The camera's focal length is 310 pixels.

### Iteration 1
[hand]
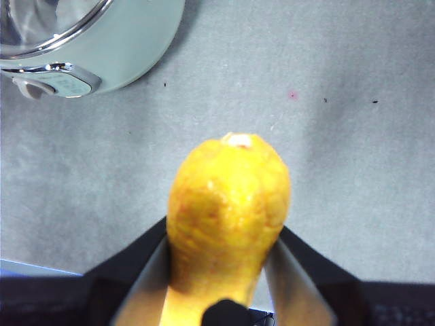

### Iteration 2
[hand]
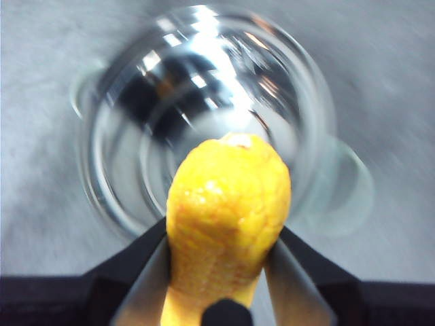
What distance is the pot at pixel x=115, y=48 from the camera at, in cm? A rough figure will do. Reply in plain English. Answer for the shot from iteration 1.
Relative to the camera, the pot at pixel x=115, y=48 sits at a depth of 30 centimeters.

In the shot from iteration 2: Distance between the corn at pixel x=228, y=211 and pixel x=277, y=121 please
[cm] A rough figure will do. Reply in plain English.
A string stretched from the corn at pixel x=228, y=211 to pixel x=277, y=121 would measure 30 centimeters.

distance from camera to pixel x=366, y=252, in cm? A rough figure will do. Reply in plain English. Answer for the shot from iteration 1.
Pixel x=366, y=252 lies at roughly 34 centimeters from the camera.

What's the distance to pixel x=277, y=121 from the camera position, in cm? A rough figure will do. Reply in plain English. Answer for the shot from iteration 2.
From where the picture was taken, pixel x=277, y=121 is about 37 centimeters away.

